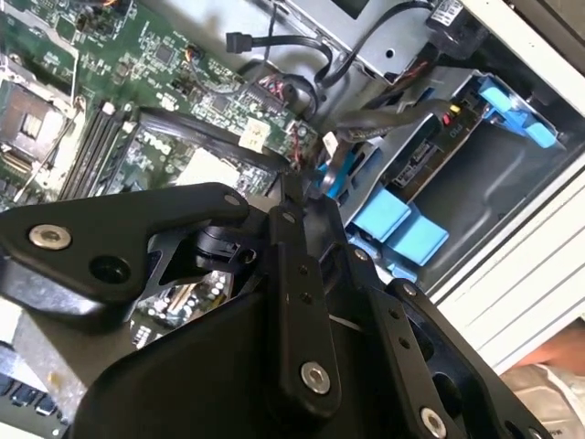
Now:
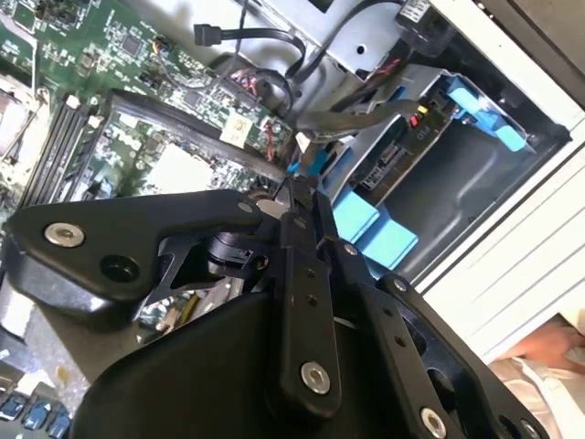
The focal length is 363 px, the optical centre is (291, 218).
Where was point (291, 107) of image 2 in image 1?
[316, 111]
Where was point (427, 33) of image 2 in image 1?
[458, 35]
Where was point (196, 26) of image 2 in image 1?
[227, 35]
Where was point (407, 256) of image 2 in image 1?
[437, 252]
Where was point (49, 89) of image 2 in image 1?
[86, 97]
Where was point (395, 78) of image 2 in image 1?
[422, 80]
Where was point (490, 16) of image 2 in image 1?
[522, 17]
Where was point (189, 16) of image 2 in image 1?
[220, 26]
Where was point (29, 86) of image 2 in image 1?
[68, 94]
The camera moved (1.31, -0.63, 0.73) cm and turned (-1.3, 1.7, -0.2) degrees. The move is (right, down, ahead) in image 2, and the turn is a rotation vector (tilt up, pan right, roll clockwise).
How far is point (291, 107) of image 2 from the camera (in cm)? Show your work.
Match in image 1: (316, 111)
Lens distortion: small
With the camera's turn undone = (316, 111) rotated by (1.3, -1.7, 0.2) degrees = (306, 102)
Disparity in x = 306 - 291 = 15 px
Pixels from centre = 306 - 291 = 15 px
Depth = (focal length * move right - pixels from centre * move ahead) / disparity = (363 * 1.31 - 15 * 0.73) / 15 = (475.53 - 10.95) / 15 = 464.58 / 15 = 31.0 cm
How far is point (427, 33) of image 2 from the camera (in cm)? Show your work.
Match in image 1: (458, 35)
Lens distortion: small
With the camera's turn undone = (458, 35) rotated by (1.3, -1.7, 0.2) degrees = (448, 28)
Disparity in x = 448 - 427 = 21 px
Pixels from centre = 448 - 291 = 157 px
Depth = (focal length * move right - pixels from centre * move ahead) / disparity = (363 * 1.31 - 157 * 0.73) / 21 = (475.53 - 114.61) / 21 = 360.92 / 21 = 17.2 cm
